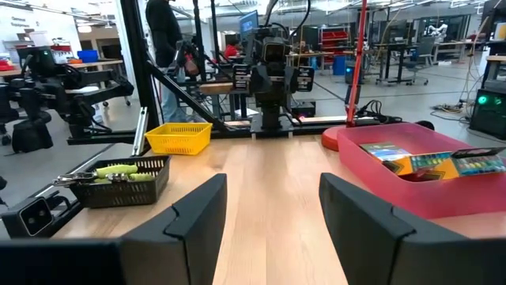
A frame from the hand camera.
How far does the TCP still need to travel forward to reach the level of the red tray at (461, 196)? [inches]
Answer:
Roughly 8.1 in.
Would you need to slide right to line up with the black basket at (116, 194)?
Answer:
No
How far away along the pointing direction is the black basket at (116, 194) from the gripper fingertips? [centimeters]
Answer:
Something like 27.6 cm.
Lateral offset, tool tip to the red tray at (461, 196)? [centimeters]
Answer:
27.9 cm to the right or so.
